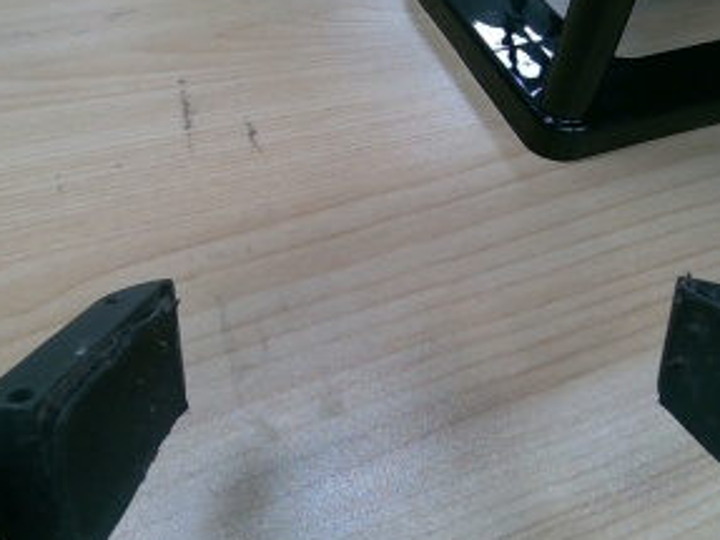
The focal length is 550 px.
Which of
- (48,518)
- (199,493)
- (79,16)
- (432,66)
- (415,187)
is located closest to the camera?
(48,518)

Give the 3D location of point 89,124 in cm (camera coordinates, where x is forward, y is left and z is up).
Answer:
(19.0, 9.5, 5.1)

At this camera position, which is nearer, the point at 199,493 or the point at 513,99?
the point at 199,493

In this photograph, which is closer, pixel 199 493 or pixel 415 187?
pixel 199 493

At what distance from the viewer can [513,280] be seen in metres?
0.153

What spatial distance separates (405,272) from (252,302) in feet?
0.142

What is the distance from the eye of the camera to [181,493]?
0.120 metres

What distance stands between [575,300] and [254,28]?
0.545 feet

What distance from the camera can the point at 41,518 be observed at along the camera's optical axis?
0.061 meters

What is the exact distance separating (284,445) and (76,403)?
70 millimetres

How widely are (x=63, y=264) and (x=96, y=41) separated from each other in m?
0.113

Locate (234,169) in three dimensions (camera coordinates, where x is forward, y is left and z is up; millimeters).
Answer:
(178, 41, 33)

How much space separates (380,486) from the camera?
12.1cm

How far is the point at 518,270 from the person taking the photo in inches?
6.09

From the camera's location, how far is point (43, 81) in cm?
20.4

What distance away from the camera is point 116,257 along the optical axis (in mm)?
158

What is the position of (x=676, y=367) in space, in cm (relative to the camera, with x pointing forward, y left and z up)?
(8.7, -5.1, -1.6)

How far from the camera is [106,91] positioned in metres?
0.201

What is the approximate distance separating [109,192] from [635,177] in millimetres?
169

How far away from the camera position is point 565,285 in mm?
152

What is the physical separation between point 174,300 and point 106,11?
200mm

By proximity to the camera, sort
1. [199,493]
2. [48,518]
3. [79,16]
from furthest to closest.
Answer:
[79,16]
[199,493]
[48,518]
